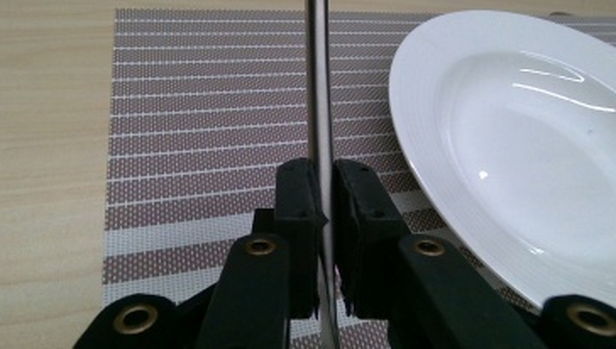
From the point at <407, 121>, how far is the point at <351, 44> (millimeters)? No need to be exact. About 103 mm.
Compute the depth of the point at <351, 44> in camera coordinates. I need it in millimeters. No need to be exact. About 252 mm.
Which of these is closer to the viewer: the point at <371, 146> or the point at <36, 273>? The point at <36, 273>.
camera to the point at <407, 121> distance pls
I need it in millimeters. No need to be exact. About 173 mm.
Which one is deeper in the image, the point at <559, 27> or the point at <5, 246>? The point at <559, 27>.
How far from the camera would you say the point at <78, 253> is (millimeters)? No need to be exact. About 144 mm.
